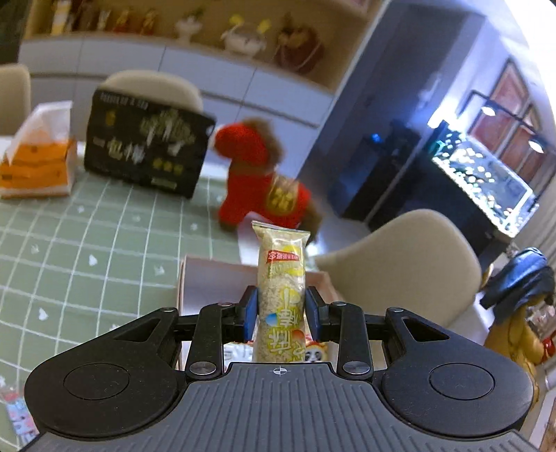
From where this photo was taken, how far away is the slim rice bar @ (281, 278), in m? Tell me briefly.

It's 0.14m away.

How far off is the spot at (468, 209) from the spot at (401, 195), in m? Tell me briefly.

My estimate is 0.66m.

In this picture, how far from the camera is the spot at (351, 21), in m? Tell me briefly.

Depth: 1.01m.

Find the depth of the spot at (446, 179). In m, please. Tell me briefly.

I'd estimate 1.65m.

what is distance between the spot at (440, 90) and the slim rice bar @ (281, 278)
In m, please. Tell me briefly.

That's roughly 2.29m.

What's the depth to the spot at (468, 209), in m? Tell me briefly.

The depth is 1.46m.

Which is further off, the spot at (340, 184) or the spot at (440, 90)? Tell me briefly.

The spot at (340, 184) lies farther out.

